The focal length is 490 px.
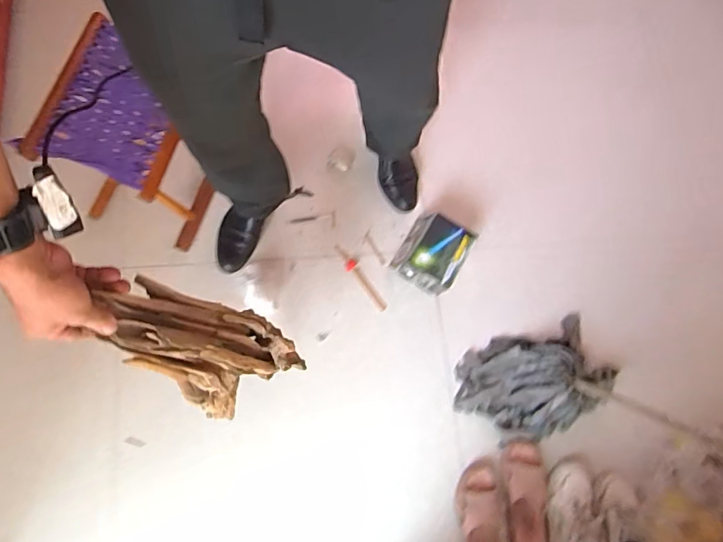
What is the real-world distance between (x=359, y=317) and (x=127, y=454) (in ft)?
2.05

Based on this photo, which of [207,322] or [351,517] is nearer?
[207,322]

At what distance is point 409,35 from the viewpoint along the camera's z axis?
63.6 centimetres

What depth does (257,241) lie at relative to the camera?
122.0 centimetres

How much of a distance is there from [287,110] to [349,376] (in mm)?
710

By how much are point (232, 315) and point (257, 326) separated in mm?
59

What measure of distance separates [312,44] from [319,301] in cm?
71.8

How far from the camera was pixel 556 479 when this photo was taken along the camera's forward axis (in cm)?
116.9

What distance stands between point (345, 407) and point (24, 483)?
752 millimetres

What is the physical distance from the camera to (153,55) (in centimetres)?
58.6

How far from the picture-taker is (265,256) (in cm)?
122.1

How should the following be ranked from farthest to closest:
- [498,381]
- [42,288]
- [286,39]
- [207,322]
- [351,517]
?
[498,381] → [351,517] → [207,322] → [286,39] → [42,288]

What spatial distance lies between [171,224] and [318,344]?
1.682 ft

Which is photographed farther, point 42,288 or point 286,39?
point 286,39

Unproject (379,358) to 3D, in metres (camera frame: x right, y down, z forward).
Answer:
(0.036, 0.213, 1.209)

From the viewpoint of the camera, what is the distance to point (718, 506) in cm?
114.0

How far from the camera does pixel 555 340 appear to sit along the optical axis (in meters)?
1.26

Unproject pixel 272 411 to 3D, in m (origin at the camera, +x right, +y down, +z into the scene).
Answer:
(-0.219, 0.335, 1.145)

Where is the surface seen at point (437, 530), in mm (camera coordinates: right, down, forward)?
(159, 577, 1119)

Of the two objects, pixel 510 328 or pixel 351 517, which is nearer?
pixel 351 517

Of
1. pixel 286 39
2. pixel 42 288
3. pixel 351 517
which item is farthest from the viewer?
pixel 351 517

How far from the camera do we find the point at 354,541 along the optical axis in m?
1.08

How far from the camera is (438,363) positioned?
1234mm
